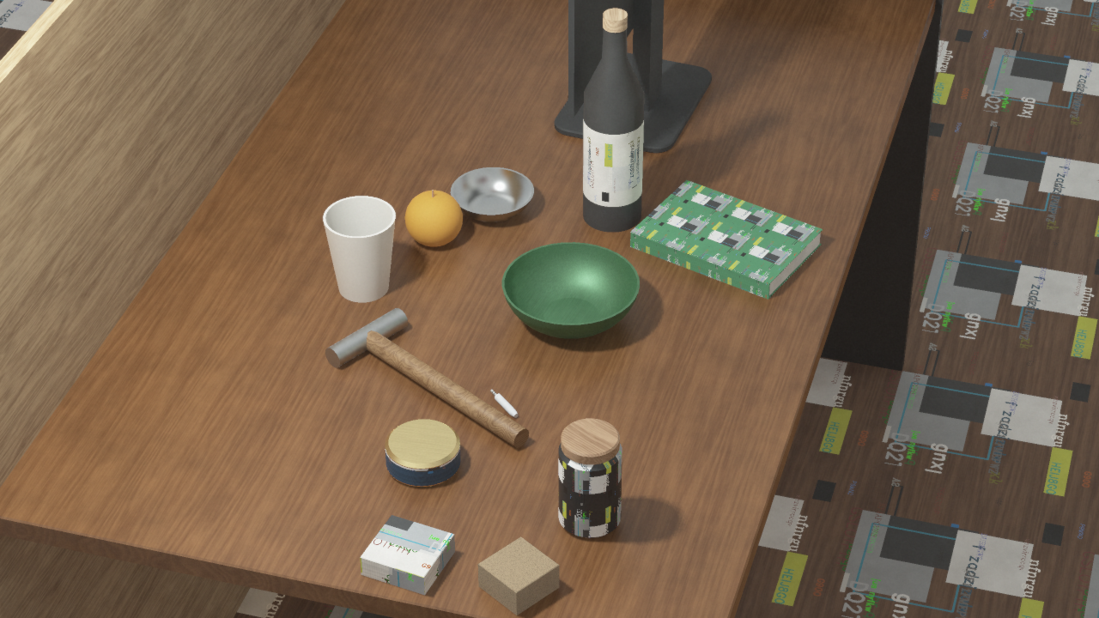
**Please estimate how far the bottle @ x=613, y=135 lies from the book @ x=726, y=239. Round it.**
~0.2 m

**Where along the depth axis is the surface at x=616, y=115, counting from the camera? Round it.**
~3.0 m

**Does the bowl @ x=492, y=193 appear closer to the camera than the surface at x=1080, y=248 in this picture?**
yes

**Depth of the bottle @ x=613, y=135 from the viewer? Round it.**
~3.0 m

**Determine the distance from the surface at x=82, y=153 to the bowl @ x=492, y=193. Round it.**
~0.6 m

